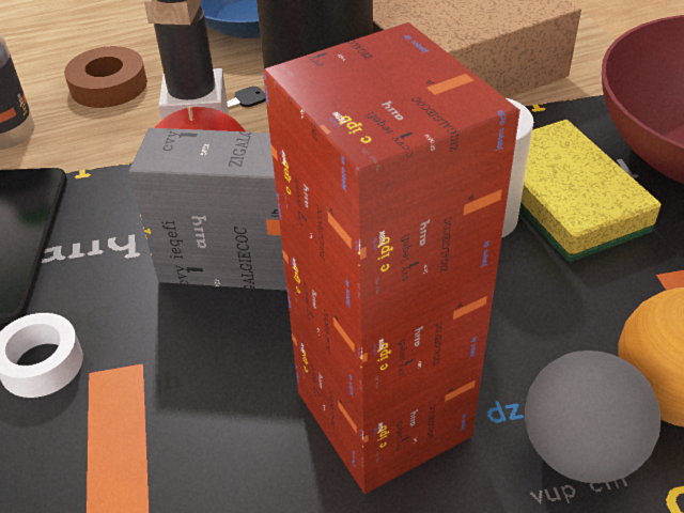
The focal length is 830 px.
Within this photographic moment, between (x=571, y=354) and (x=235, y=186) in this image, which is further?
(x=235, y=186)

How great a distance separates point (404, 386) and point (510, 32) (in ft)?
1.18

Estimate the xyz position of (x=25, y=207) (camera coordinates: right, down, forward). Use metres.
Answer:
(-0.226, -0.035, 0.595)

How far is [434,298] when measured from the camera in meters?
0.36

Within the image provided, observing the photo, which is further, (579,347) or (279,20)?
(279,20)

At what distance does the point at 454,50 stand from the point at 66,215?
12.20 inches

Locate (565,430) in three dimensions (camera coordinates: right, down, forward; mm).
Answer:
(108, 84, 402)

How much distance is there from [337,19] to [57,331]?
291 mm

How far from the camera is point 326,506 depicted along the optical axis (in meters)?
0.43

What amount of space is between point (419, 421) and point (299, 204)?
135 mm

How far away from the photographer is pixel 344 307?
35.1cm

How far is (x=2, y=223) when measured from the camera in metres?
0.58

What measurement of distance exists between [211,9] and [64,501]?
20.04 inches

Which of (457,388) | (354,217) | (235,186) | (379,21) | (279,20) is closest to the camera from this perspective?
(354,217)

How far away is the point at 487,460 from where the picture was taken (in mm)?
450

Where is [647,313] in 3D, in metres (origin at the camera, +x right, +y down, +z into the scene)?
(0.162, 0.030, 0.442)

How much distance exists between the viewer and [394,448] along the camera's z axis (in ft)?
1.39

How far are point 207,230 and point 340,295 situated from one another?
183 mm

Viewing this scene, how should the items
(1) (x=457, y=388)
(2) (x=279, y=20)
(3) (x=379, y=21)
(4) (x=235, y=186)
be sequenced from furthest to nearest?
1. (3) (x=379, y=21)
2. (2) (x=279, y=20)
3. (4) (x=235, y=186)
4. (1) (x=457, y=388)

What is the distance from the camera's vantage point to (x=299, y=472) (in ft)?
1.47

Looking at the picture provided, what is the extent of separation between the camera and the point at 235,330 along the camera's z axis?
1.704 ft

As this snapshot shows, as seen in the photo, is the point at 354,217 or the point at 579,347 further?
the point at 579,347

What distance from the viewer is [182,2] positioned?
22.35 inches
